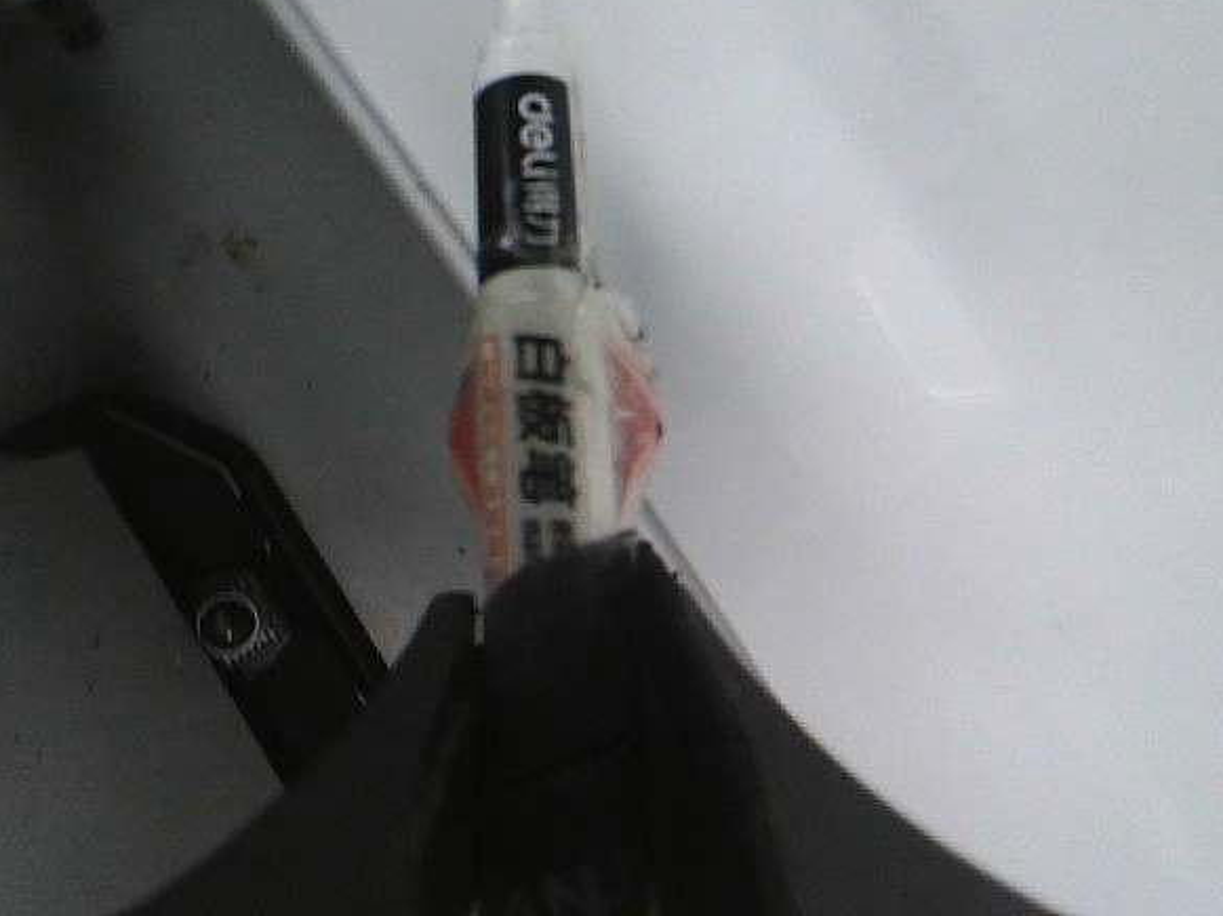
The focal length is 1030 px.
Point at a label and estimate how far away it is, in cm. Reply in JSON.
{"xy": [523, 114], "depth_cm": 13.6}
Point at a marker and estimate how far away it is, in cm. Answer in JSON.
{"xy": [556, 420], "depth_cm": 12.3}
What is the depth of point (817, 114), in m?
0.26
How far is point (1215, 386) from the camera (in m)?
0.22
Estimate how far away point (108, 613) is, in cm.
73.5
